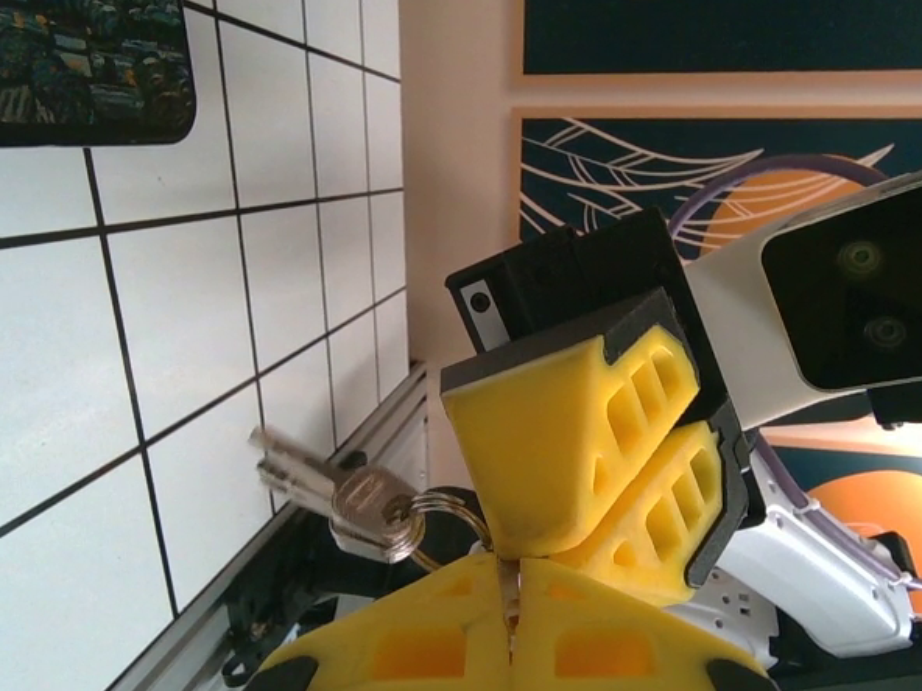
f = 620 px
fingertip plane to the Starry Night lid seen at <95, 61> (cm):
9
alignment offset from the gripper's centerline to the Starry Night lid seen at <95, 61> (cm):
left: 10, then up: 7
